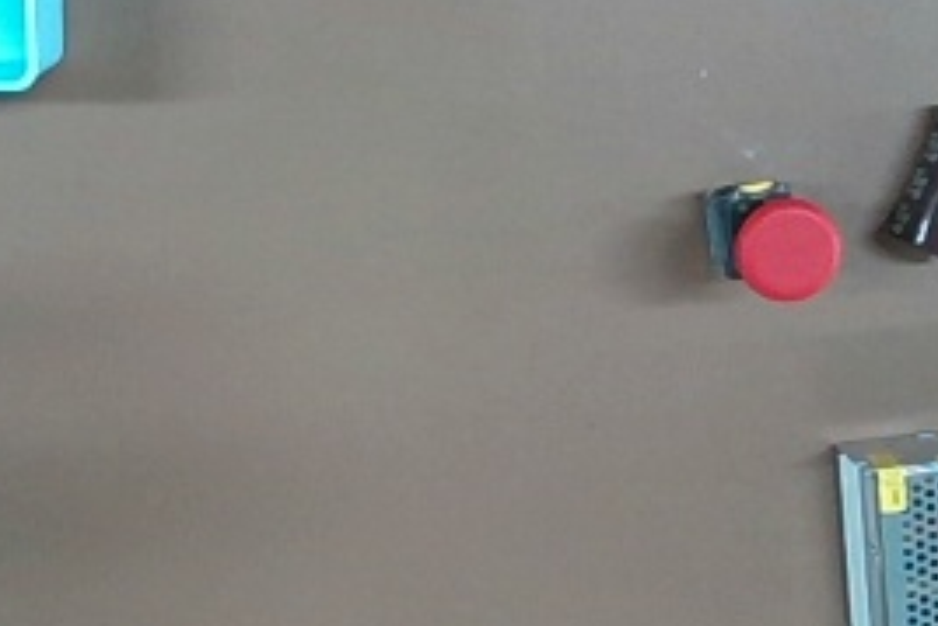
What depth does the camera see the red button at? 50.0cm
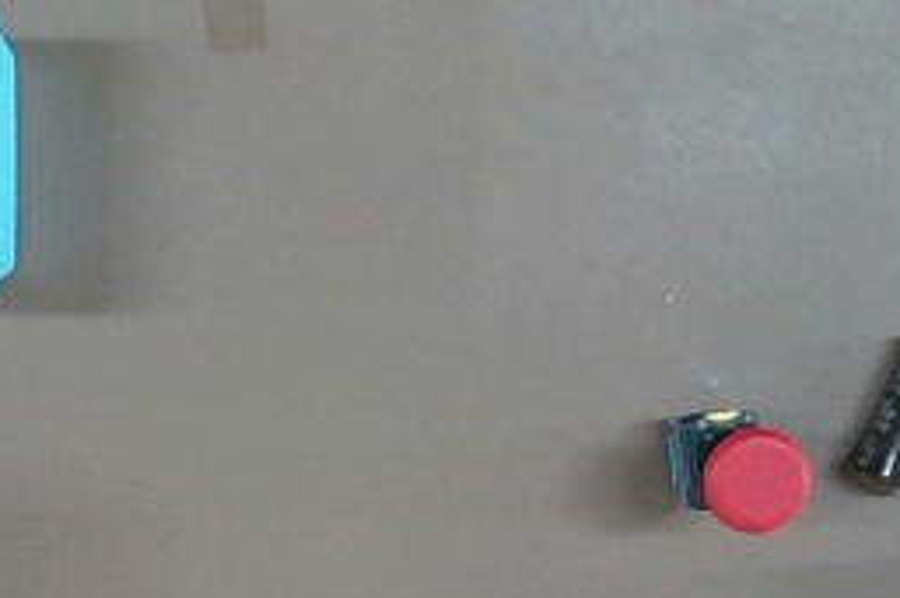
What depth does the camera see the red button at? 49.0cm
